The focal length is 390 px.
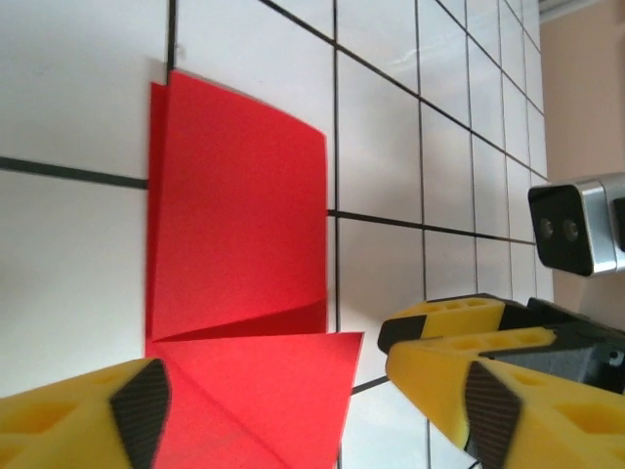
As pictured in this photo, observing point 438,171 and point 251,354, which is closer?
point 251,354

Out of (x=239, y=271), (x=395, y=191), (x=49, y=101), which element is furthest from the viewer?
(x=395, y=191)

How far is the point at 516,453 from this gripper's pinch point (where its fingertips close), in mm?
44

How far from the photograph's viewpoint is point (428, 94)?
1.016 ft

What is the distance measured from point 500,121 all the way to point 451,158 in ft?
0.503

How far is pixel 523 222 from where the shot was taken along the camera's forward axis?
1.577 ft

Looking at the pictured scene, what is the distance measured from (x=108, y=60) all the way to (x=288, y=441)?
0.565 feet

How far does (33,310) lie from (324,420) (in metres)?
0.132

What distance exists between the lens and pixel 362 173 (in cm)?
23.8

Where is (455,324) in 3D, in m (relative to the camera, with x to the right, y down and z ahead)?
(0.071, 0.043, 0.189)

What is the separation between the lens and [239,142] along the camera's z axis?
172 millimetres

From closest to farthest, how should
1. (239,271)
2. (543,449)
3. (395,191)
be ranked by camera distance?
(543,449) → (239,271) → (395,191)

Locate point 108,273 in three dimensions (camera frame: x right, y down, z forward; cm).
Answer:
(-6.8, 1.2, 13.0)

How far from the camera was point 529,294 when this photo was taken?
0.479m

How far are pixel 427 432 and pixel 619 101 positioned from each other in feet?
1.998

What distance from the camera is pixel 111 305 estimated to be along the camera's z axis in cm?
13.0

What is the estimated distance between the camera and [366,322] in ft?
0.763

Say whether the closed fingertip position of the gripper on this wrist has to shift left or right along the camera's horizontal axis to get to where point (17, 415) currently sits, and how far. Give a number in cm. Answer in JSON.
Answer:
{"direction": "left", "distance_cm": 5.4}

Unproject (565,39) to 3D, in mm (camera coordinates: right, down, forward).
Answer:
(431, -333, 645)

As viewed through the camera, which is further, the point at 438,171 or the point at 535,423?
the point at 438,171

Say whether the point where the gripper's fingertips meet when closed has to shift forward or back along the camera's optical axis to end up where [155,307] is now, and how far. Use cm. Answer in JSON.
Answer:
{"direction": "forward", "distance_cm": 4.7}

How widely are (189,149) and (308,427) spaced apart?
0.447ft

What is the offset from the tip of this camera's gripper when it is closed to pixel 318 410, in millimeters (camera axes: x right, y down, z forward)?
(2, 49, 89)

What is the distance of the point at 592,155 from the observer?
0.599m

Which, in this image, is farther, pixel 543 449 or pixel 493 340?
pixel 493 340

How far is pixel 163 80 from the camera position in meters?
0.148

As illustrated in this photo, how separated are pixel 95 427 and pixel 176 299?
0.082 metres
